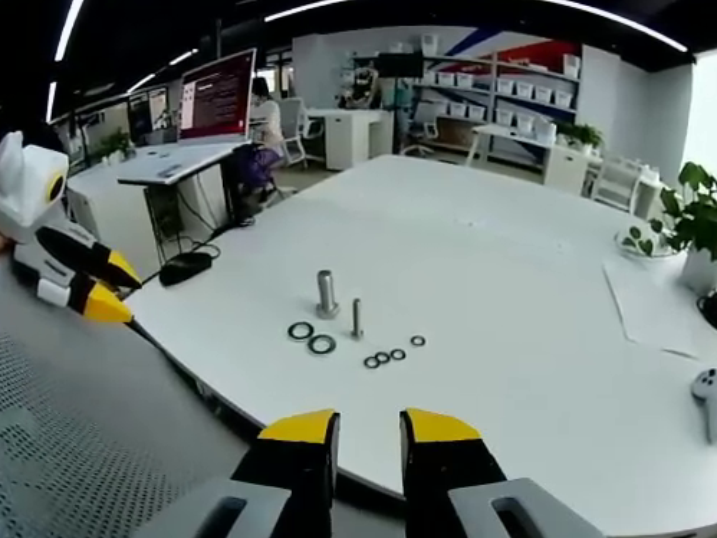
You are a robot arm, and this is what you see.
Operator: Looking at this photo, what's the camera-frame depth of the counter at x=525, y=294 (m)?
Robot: 0.447 m from the camera.
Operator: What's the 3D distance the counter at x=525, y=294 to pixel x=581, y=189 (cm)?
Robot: 277.2 cm
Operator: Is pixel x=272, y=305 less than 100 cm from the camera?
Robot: Yes.
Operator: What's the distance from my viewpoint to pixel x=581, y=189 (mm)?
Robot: About 2296 mm from the camera.
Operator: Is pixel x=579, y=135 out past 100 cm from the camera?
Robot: Yes.
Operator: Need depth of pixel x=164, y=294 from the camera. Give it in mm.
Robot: Depth: 465 mm.
